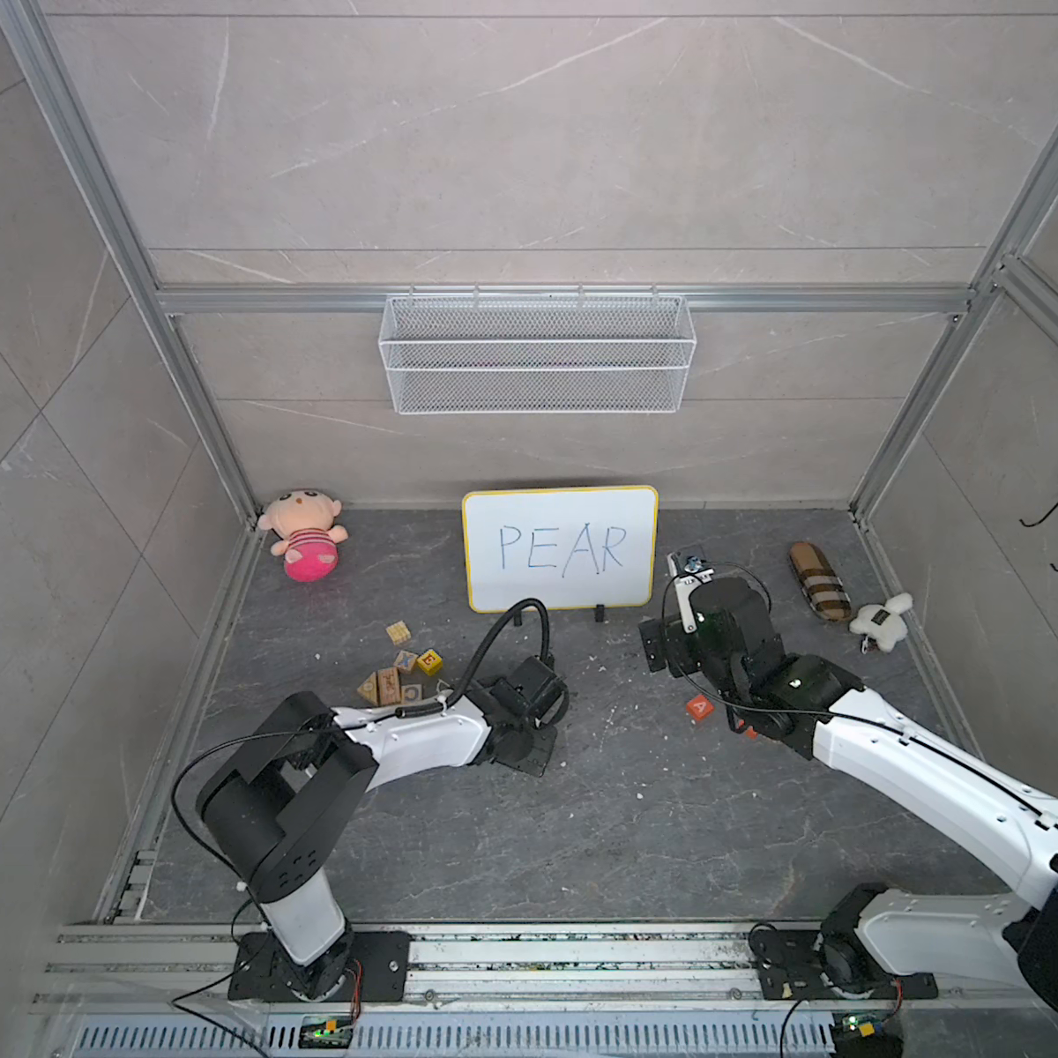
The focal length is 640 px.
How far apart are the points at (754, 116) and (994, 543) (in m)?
0.685
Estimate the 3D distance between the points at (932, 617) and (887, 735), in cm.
72.3
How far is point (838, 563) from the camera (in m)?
1.156
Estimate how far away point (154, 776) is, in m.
0.955
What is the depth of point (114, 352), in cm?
86.6
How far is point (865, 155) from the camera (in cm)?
80.8
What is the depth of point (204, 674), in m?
1.052
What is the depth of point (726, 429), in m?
1.139
